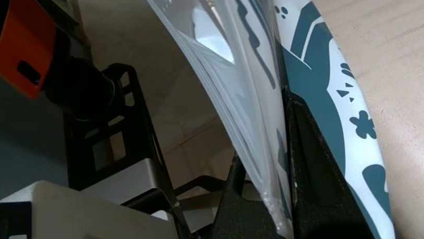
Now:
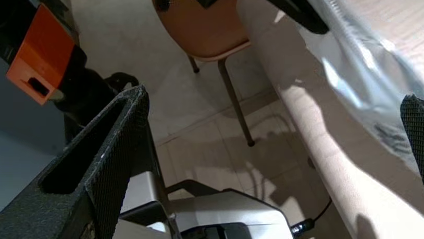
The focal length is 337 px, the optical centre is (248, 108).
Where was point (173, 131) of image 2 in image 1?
[188, 132]
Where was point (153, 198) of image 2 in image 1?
[154, 185]
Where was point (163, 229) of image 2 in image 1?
[166, 218]
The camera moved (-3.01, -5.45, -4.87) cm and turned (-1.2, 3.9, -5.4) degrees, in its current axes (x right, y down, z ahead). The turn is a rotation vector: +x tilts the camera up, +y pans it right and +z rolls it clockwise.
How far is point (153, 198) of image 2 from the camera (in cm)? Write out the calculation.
Same point in image 1: (154, 185)
Lens distortion: small
With the camera's turn undone = (154, 185) rotated by (1.2, -3.9, 5.4) degrees = (123, 169)
Disparity in x = 123 - 153 = -30 px
Pixels from centre = 123 - 248 = -125 px
Depth = (focal length * move right - pixels from centre * move ahead) / disparity = (337 * (-3.01) - (-125) * (-4.87)) / (-30) = (-1014.37 - 608.75) / (-30) = -1623.12 / (-30) = 54.1 cm
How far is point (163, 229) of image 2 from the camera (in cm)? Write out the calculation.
Same point in image 1: (166, 218)
Lens distortion: small
With the camera's turn undone = (166, 218) rotated by (1.2, -3.9, 5.4) degrees = (132, 203)
Disparity in x = 132 - 163 = -31 px
Pixels from centre = 132 - 248 = -116 px
Depth = (focal length * move right - pixels from centre * move ahead) / disparity = (337 * (-3.01) - (-116) * (-4.87)) / (-31) = (-1014.37 - 564.92) / (-31) = -1579.29 / (-31) = 50.9 cm
